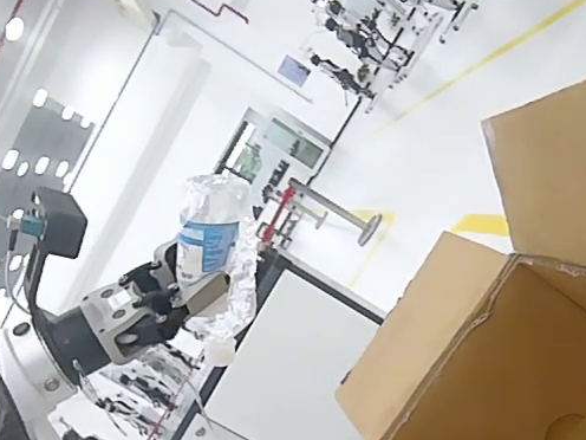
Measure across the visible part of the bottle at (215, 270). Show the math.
Physical size ≈ 7.1 cm
Edges: (177, 270), (254, 270)
Size in the image = 254 - 177 = 77 px
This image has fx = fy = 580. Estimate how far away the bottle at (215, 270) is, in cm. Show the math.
Distance = focal length * physical size / size in the image = 580 * 7.1 / 77 = 53.5 cm
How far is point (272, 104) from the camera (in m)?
4.95
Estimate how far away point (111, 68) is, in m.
4.85
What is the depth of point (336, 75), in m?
4.85
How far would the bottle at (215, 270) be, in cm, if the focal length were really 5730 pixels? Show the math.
Distance = focal length * physical size / size in the image = 5730 * 7.1 / 77 = 528.4 cm
